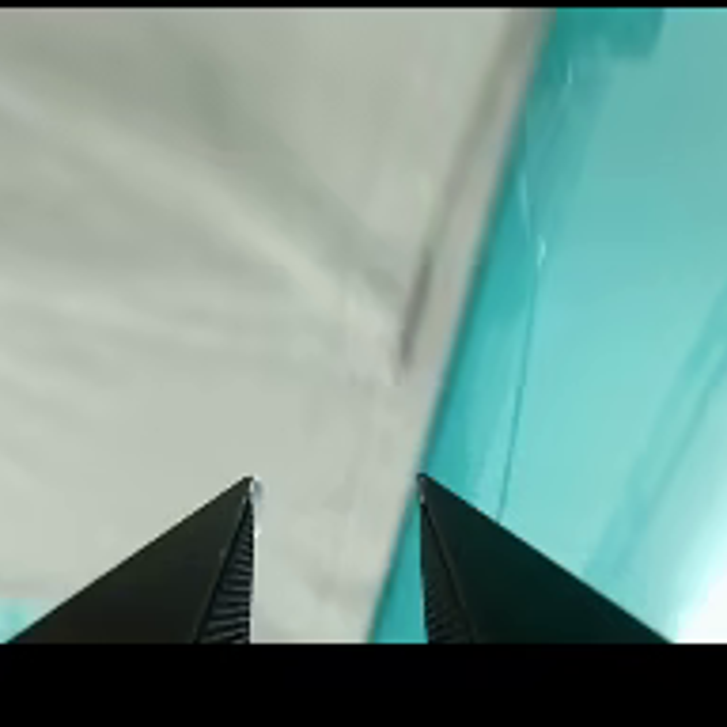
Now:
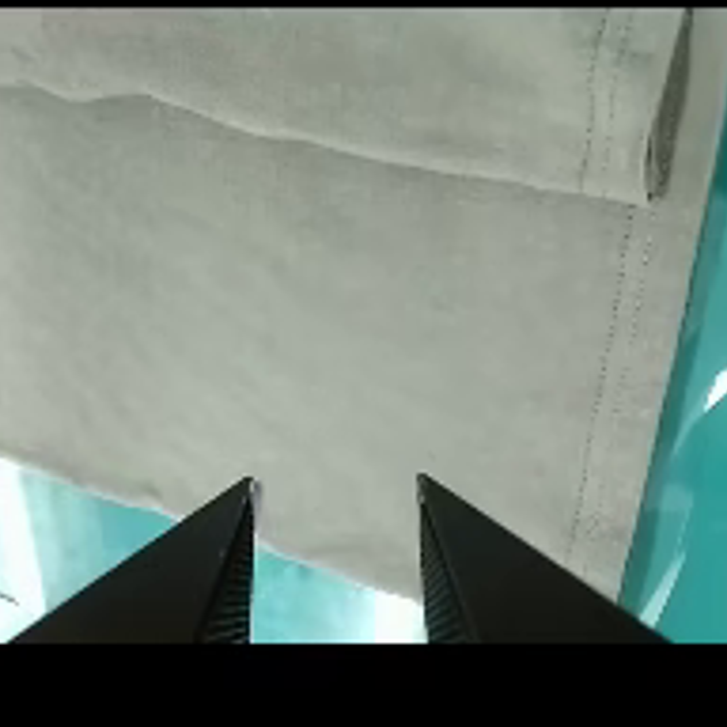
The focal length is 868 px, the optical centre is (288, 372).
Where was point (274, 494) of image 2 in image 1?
[63, 559]
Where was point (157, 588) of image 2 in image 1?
on the gripper
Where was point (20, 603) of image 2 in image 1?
out of view
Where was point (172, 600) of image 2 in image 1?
on the gripper
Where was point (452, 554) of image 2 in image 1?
on the gripper
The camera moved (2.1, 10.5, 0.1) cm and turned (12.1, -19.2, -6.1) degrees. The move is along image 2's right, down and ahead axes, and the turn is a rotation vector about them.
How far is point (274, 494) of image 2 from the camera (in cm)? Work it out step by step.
Same point in image 1: (63, 559)
Lens distortion: small
Corrected for the turn = (63, 559) rotated by (-12.1, 19.2, 6.1) degrees = (325, 743)
Disparity in y = 743 - 494 = 249 px
Pixels from centre = 743 - 372 = 371 px
Depth = (focal length · move down - pixels from centre · move ahead) / disparity = (868 · 10.5 - 371 · 0.1) / 249 = (9114 - 37.1) / 249 = 9076.9 / 249 = 36.5 cm
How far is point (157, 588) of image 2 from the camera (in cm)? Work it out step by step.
Same point in image 1: it moves with the camera, so can't triangulate
Depth by eye ≈ 11.9 cm
